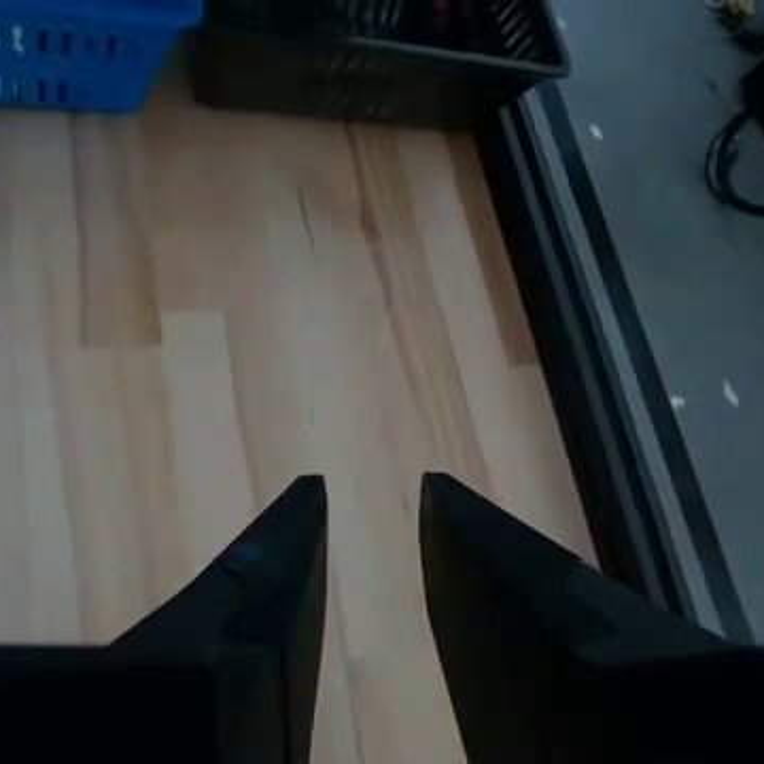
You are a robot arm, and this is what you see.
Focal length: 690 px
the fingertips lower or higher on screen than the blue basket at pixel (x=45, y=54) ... lower
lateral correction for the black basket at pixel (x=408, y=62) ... right
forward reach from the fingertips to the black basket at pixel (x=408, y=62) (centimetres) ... 18.2
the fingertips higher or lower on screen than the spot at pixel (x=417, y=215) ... lower
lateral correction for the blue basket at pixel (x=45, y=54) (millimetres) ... left by 92
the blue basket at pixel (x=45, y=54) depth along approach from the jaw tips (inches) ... 5.5
